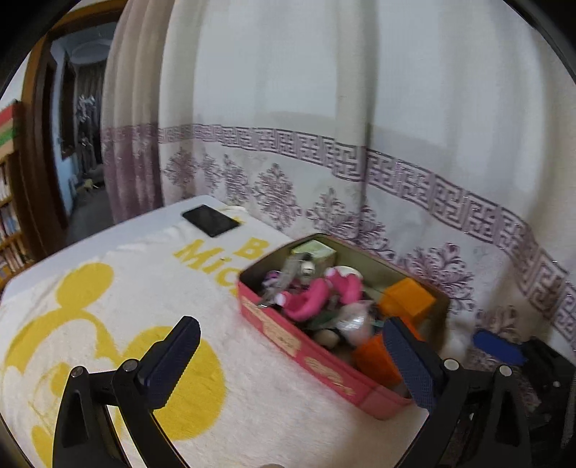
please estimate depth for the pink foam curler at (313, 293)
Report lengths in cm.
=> 22.6 cm or so.
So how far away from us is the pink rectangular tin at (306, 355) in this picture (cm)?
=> Maybe 20.7 cm.
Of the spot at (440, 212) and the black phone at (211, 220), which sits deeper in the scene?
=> The black phone at (211, 220), by depth.
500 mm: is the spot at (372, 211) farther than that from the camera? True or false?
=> false
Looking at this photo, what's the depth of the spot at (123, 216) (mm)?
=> I'd say 634 mm.
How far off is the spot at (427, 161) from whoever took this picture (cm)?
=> 21.8 cm from the camera.
